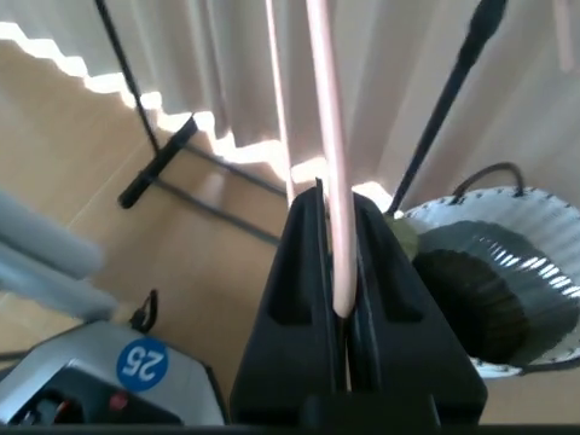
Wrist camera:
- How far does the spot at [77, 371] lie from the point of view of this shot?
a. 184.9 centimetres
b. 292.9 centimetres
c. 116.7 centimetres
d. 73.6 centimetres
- d
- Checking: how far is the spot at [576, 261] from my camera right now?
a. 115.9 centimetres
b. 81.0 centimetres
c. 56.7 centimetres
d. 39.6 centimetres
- b
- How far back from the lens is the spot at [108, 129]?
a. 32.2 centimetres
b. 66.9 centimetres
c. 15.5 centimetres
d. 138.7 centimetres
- d
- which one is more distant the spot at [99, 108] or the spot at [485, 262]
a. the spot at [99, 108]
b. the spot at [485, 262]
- a
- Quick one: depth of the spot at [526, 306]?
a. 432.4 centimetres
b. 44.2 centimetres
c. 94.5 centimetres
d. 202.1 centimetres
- c
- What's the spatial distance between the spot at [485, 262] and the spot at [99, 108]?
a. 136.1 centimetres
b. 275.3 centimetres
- a
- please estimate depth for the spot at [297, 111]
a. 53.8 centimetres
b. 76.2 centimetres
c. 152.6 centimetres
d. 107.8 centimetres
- d
